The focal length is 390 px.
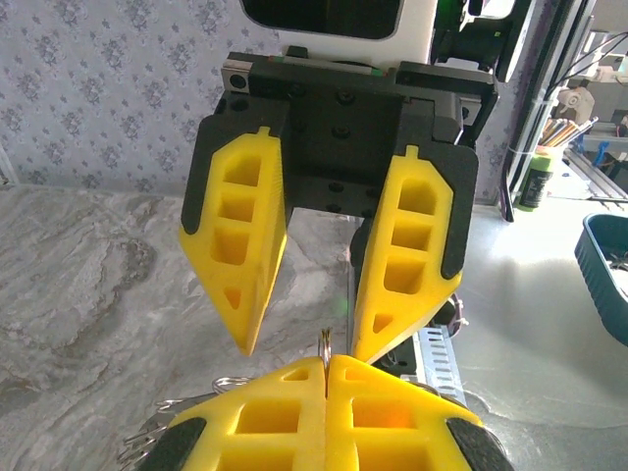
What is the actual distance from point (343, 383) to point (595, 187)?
97.4 centimetres

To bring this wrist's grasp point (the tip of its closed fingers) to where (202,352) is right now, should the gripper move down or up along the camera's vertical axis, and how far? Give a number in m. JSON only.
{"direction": "down", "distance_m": 0.101}

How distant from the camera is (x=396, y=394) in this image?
7.1cm

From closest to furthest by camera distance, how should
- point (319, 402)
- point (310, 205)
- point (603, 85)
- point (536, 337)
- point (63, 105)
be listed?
point (319, 402) < point (310, 205) < point (536, 337) < point (63, 105) < point (603, 85)

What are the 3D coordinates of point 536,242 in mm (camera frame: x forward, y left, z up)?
(654, -372, -11)

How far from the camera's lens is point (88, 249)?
0.58m

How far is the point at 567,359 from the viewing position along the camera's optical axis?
18.21 inches

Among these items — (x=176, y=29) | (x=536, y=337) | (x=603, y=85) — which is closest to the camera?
(x=536, y=337)

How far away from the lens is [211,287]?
0.11 metres

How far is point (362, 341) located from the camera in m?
0.11

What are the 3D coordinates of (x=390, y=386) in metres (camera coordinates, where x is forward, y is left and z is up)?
(0.074, -0.014, -0.029)

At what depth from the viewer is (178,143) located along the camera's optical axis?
2.439ft

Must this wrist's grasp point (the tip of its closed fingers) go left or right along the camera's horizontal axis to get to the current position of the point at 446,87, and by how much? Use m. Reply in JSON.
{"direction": "right", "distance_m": 0.044}

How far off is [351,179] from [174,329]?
15.47 inches

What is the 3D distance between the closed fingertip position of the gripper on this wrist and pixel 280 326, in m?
0.40

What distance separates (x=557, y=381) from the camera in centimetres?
43.8

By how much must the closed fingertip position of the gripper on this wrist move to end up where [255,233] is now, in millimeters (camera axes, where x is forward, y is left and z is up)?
(20, 20, 36)

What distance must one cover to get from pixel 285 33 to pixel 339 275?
45.7 cm

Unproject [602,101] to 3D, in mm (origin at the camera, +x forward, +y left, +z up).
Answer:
(1033, -772, 366)

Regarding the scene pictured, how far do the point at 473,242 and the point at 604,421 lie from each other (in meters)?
0.31

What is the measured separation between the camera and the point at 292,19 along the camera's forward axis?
0.11 meters

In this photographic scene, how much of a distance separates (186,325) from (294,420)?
0.45 m

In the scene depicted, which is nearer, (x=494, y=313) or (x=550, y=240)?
(x=494, y=313)

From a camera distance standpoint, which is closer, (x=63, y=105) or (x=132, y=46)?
(x=132, y=46)

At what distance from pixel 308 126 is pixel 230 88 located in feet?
0.10

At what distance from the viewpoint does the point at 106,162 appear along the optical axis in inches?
30.60

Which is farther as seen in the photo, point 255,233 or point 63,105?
point 63,105
